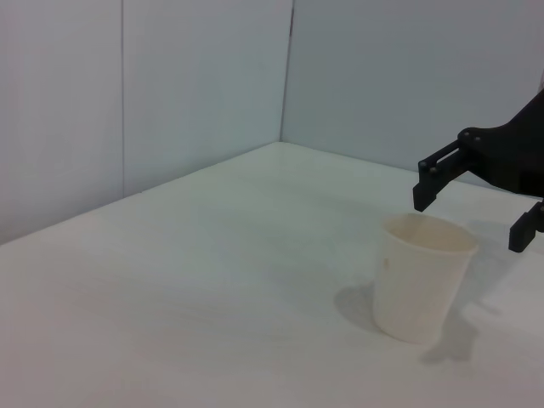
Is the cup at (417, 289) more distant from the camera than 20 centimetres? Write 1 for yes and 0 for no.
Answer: 1
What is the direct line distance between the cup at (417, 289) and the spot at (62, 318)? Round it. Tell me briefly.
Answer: The distance of the cup at (417, 289) from the spot at (62, 318) is about 25 centimetres.
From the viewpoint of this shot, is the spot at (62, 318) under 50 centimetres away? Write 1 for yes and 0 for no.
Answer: 1
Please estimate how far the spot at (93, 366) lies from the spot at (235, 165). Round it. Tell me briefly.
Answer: The spot at (93, 366) and the spot at (235, 165) sit about 46 centimetres from each other.
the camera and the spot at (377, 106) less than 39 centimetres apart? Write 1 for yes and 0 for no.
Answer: 0
